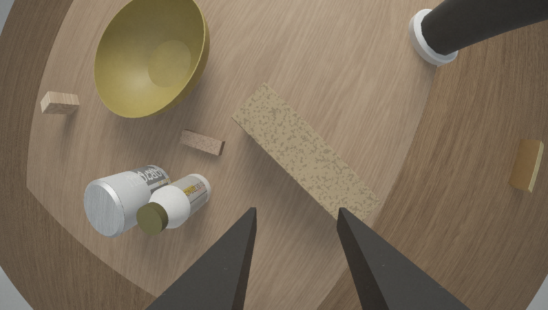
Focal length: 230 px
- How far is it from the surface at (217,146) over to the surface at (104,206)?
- 155 mm.
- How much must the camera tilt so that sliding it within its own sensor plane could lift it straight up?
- 83 deg.
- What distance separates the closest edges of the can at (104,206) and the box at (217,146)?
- 52 mm.
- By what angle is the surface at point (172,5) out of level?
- 64 deg.
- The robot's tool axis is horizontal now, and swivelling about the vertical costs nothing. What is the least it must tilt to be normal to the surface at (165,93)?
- 56 deg.
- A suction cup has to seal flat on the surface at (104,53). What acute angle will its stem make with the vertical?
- 83 deg.
